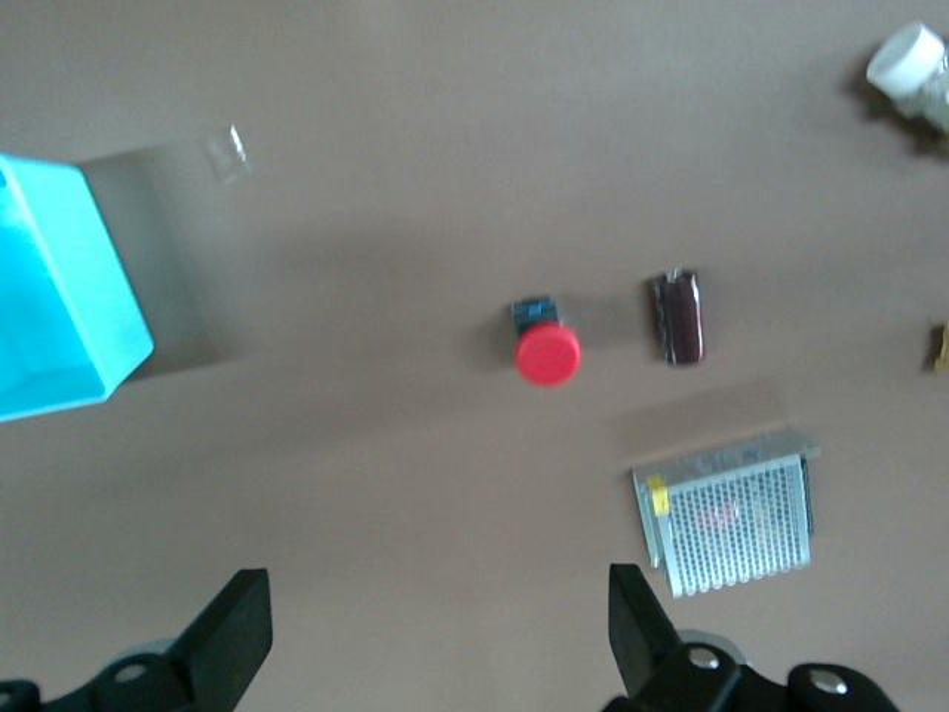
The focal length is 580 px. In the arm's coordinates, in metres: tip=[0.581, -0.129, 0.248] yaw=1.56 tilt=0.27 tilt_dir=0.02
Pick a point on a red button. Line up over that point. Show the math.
Red button: pixel (549, 347)
Spot straight below the gripper: (459, 323)
Offset right in the image ~ 0.053 m
Offset up in the image ~ 0.006 m (measured in the arm's xy plane; from this camera angle, the point appears below the landing spot)
Image right, in the arm's axes = (cos(yaw), sin(yaw)) = (cos(1.56), sin(1.56)) = (0.011, 1.000)
Image up, in the arm's axes = (-sin(yaw), cos(yaw)) = (-1.000, 0.011)
Move = offset right * image right + offset up * image up = 0.053 * (0.011, 1.000) + 0.006 * (-1.000, 0.011) = (-0.005, 0.053) m
New position = tip + move = (0.581, -0.129) + (-0.005, 0.053) = (0.576, -0.076) m
Length of the move = sqrt((-0.005)**2 + 0.053**2) = 0.053 m
Lined up already (within 0.02 m)? 0.053 >= 0.02, so no
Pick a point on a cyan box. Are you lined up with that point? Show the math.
Cyan box: pixel (74, 367)
Spot straight below the gripper: (459, 323)
Offset right in the image ~ -0.280 m
Offset up in the image ~ -0.026 m
Image right, in the arm's axes = (cos(yaw), sin(yaw)) = (cos(1.56), sin(1.56)) = (0.011, 1.000)
Image up, in the arm's axes = (-sin(yaw), cos(yaw)) = (-1.000, 0.011)
Move = offset right * image right + offset up * image up = -0.280 * (0.011, 1.000) + (-0.026) * (-1.000, 0.011) = (0.023, -0.280) m
New position = tip + move = (0.581, -0.129) + (0.023, -0.280) = (0.604, -0.409) m
Length of the move = sqrt(0.023**2 + (-0.280)**2) = 0.281 m
Lined up (within 0.02 m)? 0.281 >= 0.02, so no
